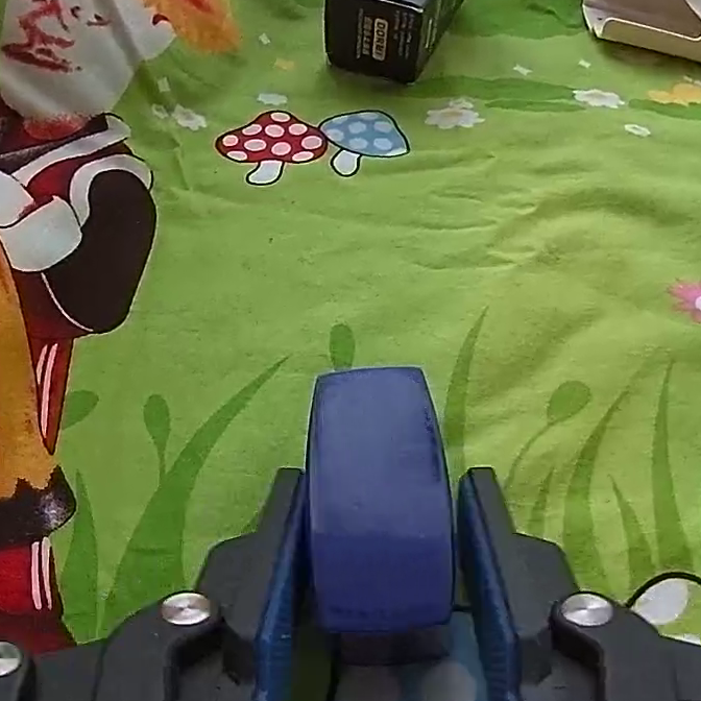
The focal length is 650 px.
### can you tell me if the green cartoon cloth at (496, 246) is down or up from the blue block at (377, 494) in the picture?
Up.

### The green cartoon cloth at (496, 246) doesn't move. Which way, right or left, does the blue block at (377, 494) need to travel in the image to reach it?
Right.

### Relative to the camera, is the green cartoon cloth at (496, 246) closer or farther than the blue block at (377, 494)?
Farther.

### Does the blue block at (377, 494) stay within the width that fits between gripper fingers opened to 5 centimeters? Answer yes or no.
Yes.

